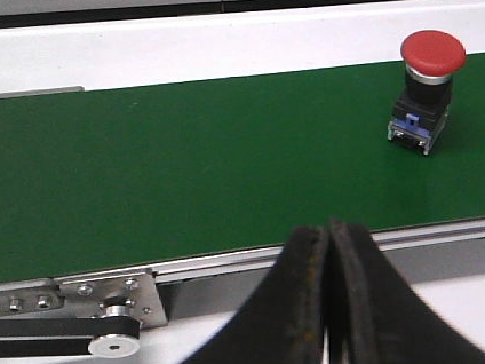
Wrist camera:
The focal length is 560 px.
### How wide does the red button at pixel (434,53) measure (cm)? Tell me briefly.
Side to side, the width of the red button at pixel (434,53) is about 3 cm.

